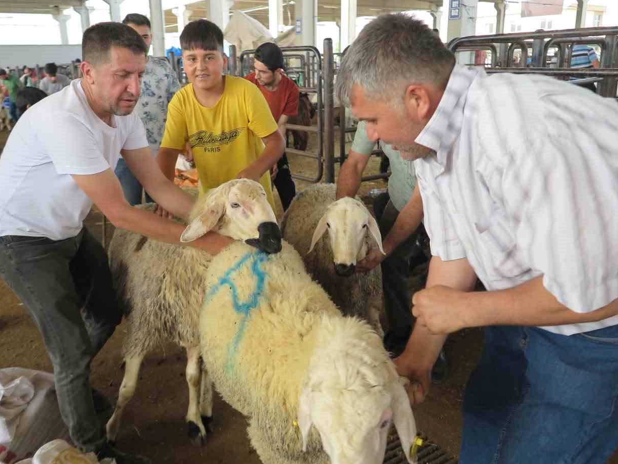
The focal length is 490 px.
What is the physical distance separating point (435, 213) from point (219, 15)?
14675 mm

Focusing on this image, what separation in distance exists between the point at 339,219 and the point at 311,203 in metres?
0.66

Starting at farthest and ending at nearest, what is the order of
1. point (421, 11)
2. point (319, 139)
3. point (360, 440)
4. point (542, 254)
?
point (421, 11), point (319, 139), point (360, 440), point (542, 254)

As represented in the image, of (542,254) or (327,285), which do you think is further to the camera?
(327,285)

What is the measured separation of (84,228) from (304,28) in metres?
10.5

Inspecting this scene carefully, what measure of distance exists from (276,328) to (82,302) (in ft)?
3.69

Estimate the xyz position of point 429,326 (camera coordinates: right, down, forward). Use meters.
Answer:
(0.30, 0.23, 1.24)

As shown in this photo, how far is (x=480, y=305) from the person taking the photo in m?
1.12

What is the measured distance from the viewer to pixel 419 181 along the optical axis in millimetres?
1487

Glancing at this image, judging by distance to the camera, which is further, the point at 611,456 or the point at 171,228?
the point at 611,456

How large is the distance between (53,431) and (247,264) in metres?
1.14

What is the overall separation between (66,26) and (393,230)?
3620 centimetres

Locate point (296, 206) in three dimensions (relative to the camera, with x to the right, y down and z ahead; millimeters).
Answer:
(-86, -168, 3242)

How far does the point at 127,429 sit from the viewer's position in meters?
2.51

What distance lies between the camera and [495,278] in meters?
1.27

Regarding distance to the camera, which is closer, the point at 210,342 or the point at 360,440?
the point at 360,440

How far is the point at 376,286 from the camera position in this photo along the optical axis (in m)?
2.89

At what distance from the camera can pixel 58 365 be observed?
190 cm

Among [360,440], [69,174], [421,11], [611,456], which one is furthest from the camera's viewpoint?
[421,11]

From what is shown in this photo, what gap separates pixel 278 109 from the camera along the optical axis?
15.1ft

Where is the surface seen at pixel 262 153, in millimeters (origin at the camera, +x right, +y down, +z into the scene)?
(-263, -441, 2722)

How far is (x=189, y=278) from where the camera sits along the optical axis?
7.96ft

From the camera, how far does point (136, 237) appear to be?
268cm
